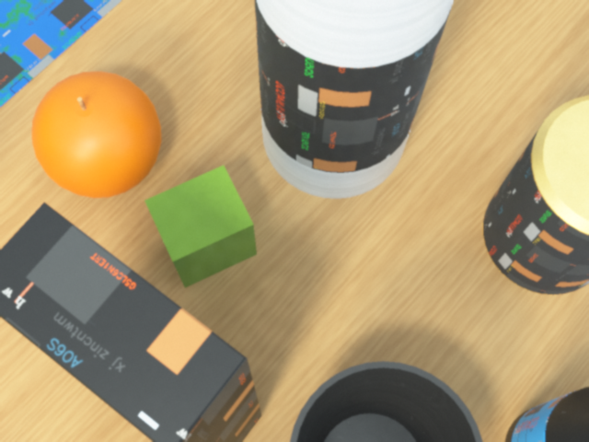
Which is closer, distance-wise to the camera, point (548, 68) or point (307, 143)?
point (307, 143)

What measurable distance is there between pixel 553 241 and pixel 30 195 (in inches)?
11.73

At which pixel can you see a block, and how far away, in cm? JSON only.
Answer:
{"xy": [203, 226], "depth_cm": 42.7}

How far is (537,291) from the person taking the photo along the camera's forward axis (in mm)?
465

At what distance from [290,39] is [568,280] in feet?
0.68

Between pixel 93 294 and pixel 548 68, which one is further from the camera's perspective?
pixel 548 68

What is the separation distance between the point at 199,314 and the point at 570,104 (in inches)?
8.96

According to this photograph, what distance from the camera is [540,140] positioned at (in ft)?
1.26

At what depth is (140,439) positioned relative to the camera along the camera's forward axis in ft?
1.46

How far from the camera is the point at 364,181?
47.3 centimetres

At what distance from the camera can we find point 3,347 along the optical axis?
0.46 m

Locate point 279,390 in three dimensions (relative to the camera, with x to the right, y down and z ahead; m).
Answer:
(-0.008, 0.094, 0.453)

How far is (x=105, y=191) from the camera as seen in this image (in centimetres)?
45.4

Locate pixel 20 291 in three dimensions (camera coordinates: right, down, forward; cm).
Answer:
(-9.3, 2.4, 27.8)

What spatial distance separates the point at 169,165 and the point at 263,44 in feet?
0.47

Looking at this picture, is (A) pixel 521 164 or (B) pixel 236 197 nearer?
(A) pixel 521 164

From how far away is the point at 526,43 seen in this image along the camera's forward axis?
527 mm

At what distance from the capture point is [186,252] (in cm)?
42.2
